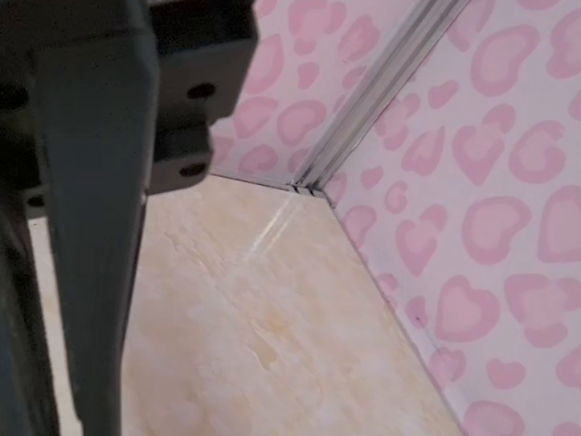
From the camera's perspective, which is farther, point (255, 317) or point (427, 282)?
point (427, 282)

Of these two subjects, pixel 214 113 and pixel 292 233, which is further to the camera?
pixel 292 233

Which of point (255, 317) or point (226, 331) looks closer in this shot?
point (226, 331)

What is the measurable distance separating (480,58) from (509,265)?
0.768ft

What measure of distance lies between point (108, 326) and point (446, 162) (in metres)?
0.72

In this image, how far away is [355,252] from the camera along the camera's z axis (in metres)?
0.80

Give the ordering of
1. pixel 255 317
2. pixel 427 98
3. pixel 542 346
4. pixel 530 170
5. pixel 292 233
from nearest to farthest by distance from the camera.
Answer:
pixel 255 317 < pixel 542 346 < pixel 530 170 < pixel 292 233 < pixel 427 98

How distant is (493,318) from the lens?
68.8 cm

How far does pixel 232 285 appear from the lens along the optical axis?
0.60m

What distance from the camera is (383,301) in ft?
2.46

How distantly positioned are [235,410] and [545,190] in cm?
39.6

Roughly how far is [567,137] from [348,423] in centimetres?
34.9

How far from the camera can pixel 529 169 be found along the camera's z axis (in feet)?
2.30

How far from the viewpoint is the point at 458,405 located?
693 millimetres

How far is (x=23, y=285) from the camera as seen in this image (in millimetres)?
86

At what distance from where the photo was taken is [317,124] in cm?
86.7

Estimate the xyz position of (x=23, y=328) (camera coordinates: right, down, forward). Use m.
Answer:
(-0.044, 0.017, 0.082)

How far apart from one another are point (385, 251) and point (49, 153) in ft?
2.44

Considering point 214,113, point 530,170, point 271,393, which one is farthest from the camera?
point 530,170

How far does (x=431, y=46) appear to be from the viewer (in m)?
0.82

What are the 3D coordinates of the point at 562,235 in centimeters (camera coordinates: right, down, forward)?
(24.9, 2.3, 66.1)

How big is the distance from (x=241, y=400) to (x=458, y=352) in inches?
12.16

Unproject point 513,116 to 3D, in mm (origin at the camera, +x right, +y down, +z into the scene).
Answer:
(222, -97, 727)
